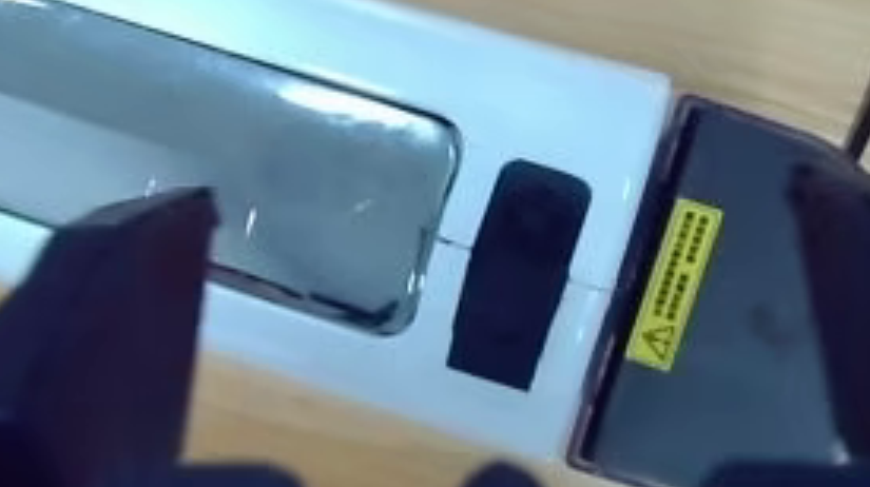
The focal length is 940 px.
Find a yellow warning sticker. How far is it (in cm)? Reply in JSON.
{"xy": [669, 302], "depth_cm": 24.9}
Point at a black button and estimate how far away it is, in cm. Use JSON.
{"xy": [520, 270], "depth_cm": 19.8}
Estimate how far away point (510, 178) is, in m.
0.198
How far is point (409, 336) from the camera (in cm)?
20.6
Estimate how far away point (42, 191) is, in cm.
21.4
